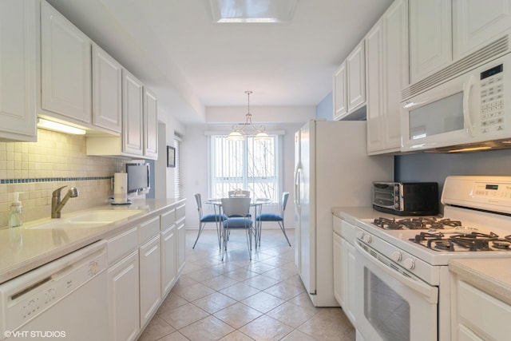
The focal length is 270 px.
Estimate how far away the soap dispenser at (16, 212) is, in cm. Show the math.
Edge pixels: (15, 192), (15, 227)
Actual size ≈ 19.0 cm
Size in the image = 227 - 192 = 35 px
Depth = focal length * actual size / size in the image = 270 * 19.0 / 35 = 146.6 cm
